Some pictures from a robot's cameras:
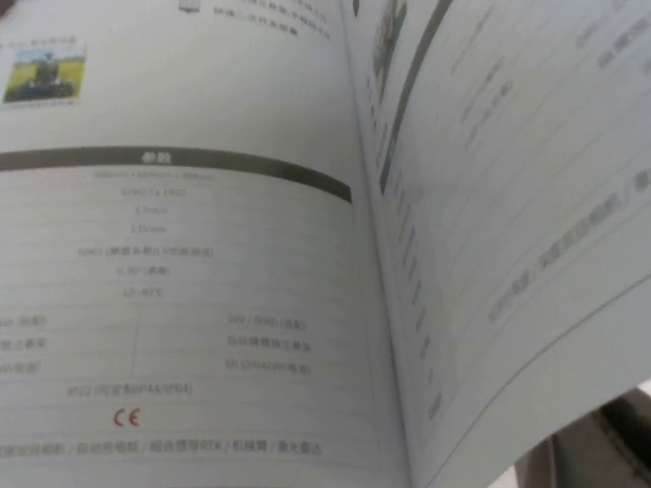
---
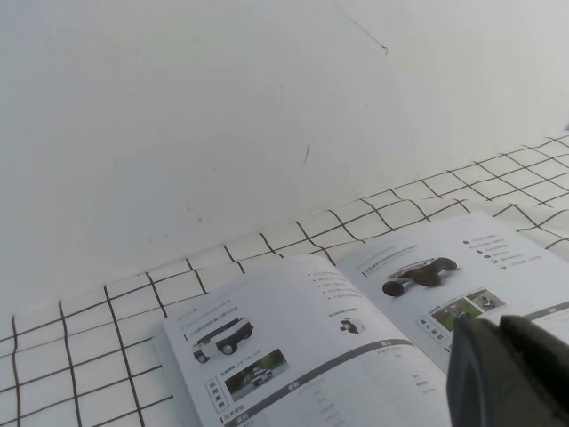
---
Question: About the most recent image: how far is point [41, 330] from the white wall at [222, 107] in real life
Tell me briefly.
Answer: The vector from the white wall at [222, 107] to point [41, 330] has a length of 278 mm.

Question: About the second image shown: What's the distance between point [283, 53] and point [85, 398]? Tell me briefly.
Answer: Point [283, 53] and point [85, 398] sit about 357 mm from each other.

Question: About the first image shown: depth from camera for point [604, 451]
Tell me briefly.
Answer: Looking through the camera, point [604, 451] is about 81 mm away.

